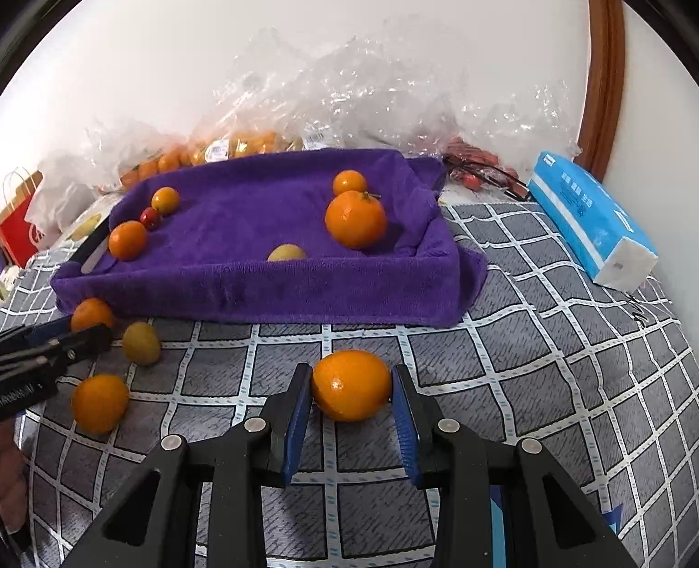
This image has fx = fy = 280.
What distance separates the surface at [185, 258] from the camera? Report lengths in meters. 0.206
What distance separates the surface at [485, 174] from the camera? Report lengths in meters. 0.297
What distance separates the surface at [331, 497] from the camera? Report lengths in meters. 0.090
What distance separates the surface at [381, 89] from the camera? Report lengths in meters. 0.273
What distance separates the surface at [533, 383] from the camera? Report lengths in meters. 0.118
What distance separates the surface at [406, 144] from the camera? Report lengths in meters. 0.319
